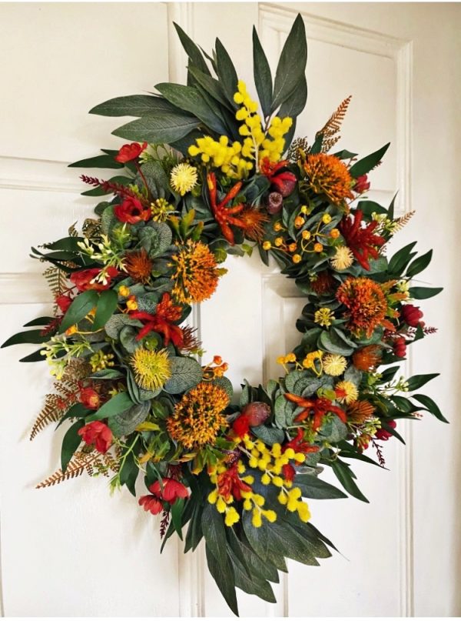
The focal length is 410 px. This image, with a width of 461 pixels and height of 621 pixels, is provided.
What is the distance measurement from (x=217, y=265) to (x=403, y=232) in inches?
20.4

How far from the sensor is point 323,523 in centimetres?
89

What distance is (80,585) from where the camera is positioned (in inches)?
28.3

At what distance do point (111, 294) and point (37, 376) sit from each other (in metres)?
0.22

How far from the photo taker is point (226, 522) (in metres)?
0.61

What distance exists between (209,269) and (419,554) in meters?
0.89

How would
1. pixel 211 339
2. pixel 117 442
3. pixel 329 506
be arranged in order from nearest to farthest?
pixel 117 442 < pixel 211 339 < pixel 329 506

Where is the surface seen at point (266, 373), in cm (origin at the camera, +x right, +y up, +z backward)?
(7, -12, -80)

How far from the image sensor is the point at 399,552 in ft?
3.19

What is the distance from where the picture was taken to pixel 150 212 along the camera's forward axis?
2.01ft

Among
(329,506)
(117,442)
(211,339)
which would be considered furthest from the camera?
(329,506)

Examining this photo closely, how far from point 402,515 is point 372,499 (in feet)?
0.35

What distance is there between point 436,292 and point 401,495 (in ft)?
1.65

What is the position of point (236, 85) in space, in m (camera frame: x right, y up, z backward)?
(0.01, 0.37, -0.67)

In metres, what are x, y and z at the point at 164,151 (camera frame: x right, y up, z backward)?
(-0.12, 0.28, -0.71)

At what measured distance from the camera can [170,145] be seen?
0.67m

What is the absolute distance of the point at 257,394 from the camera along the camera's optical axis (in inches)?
28.7

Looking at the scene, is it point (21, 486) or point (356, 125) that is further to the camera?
point (356, 125)

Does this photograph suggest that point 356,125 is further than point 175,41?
Yes

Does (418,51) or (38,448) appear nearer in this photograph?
(38,448)

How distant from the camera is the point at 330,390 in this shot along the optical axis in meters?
0.69

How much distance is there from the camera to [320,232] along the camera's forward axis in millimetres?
685

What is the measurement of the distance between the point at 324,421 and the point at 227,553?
0.26 m
